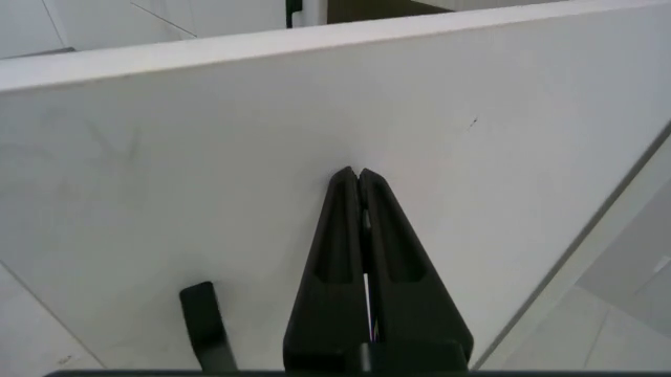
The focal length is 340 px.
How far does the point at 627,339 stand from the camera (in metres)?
0.800

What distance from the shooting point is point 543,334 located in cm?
81.6

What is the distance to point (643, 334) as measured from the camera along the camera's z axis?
80.9 centimetres

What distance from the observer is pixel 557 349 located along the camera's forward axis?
2.620ft

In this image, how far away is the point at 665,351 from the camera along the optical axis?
0.778 meters

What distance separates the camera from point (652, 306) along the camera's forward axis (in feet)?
2.725

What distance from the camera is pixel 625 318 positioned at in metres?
0.844

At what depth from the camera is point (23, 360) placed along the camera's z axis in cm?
74.3

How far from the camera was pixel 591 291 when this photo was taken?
901mm
